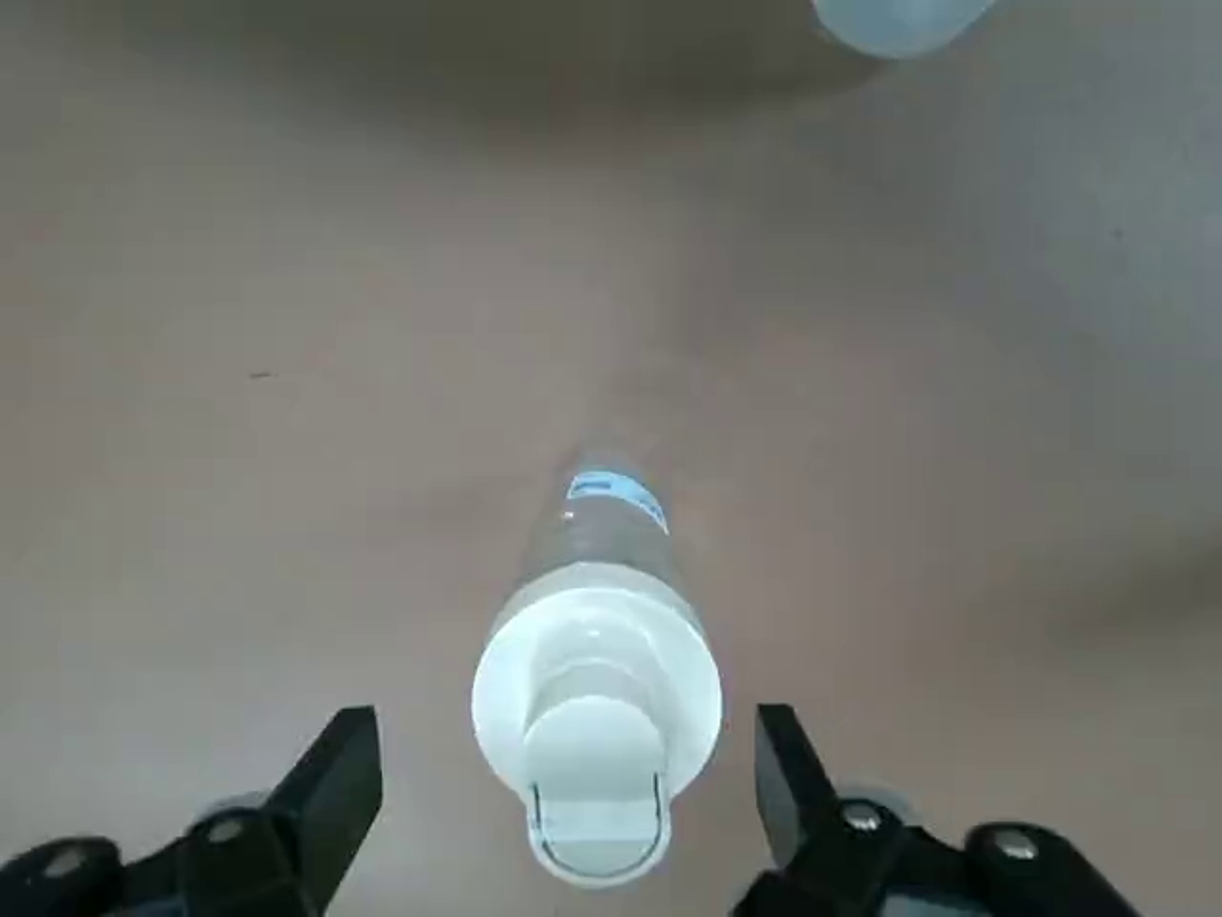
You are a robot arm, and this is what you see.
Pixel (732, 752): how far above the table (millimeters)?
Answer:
It's 0 mm up.
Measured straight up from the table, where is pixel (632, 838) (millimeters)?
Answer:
It's 253 mm up.
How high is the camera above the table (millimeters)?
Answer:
The camera is at 381 mm.
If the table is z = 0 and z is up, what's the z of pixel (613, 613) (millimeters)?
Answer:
It's 223 mm up.
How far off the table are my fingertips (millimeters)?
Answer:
I'd estimate 236 mm.
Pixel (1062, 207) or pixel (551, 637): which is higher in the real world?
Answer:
It's pixel (551, 637).
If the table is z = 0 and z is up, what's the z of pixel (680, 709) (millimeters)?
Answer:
Its height is 228 mm.
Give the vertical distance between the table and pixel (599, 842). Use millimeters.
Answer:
Its height is 253 mm.
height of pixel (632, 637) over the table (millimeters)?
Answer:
Its height is 228 mm.
